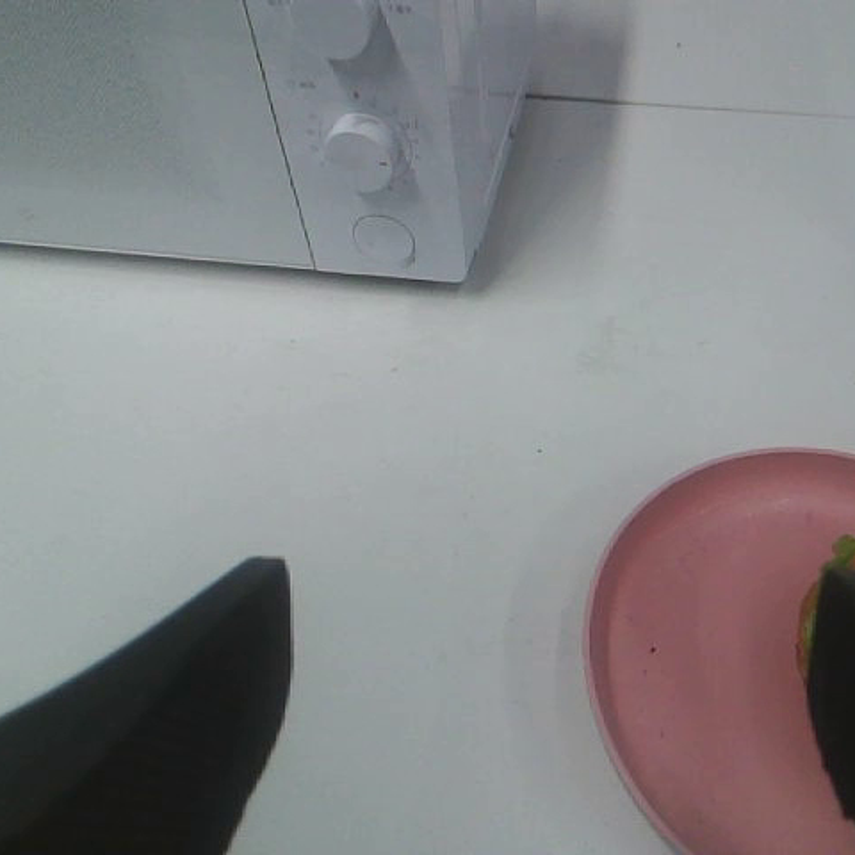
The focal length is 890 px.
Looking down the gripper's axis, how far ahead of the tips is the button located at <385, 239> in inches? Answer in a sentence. The approach depth from the fingertips to the button located at <385, 239> is about 16.2 in.
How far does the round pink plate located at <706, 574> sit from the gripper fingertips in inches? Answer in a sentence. The round pink plate lies roughly 11.8 in from the fingertips.
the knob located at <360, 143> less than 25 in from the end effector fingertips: Yep
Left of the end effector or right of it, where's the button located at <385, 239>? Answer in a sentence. In the photo, the button located at <385, 239> is found to the left of the gripper.
